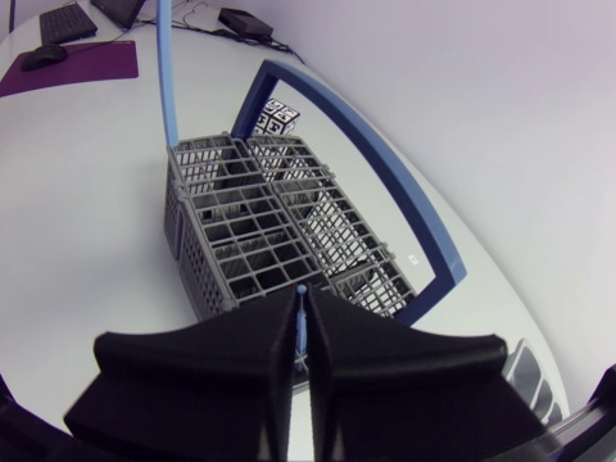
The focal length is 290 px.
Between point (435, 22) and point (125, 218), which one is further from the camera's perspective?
point (435, 22)

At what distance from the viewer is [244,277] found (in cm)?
18.2

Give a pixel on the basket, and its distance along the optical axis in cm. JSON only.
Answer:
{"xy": [254, 231], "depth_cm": 21.5}

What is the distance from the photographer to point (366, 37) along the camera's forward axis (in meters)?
0.680

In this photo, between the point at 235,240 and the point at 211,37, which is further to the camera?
the point at 211,37

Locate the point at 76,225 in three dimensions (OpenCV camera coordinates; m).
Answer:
(-0.261, -0.003, 0.253)

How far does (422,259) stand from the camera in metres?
0.469

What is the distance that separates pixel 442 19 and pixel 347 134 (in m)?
0.642

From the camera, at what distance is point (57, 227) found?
239 millimetres

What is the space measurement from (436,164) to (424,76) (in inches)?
8.85

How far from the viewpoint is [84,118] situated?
1.121 feet

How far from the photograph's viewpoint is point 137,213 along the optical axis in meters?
0.302

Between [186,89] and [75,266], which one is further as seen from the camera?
[186,89]

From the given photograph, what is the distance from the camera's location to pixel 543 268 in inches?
19.84

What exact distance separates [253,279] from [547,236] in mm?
639

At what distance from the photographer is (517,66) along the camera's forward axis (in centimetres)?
42.5

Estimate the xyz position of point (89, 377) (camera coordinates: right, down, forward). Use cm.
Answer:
(-19.2, 13.3, 17.9)

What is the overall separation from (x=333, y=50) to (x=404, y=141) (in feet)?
1.233
